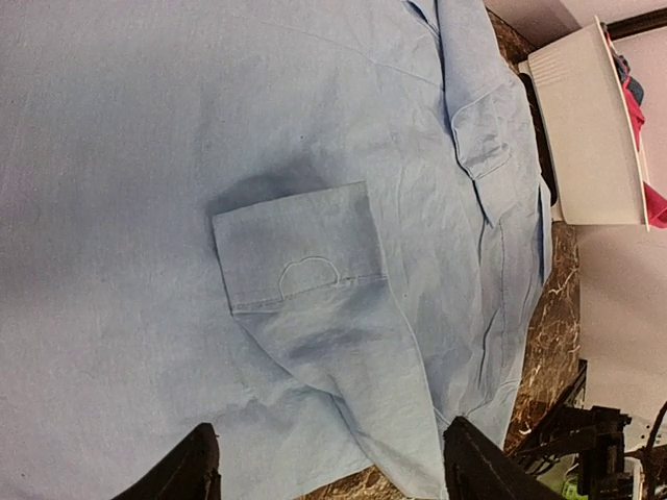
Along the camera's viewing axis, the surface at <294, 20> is 0.243 m out.
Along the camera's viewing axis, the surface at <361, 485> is 0.261 m out.
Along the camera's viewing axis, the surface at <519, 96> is 0.399 m out.
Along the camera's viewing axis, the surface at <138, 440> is 0.166 m out.
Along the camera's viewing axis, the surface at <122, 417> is 0.163 m out.
